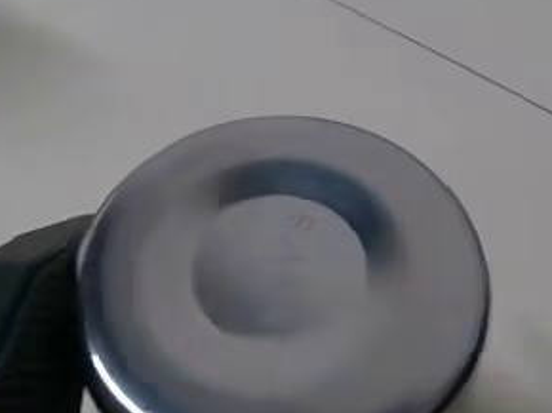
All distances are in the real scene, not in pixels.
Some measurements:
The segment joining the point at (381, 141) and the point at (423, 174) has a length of 0.7 cm.
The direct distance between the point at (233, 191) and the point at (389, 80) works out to 13.8 cm.
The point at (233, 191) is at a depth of 9.0 cm.
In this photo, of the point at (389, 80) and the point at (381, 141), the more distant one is the point at (389, 80).
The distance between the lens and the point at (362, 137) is 9.4 cm.
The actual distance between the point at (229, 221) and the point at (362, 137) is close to 2.0 cm.
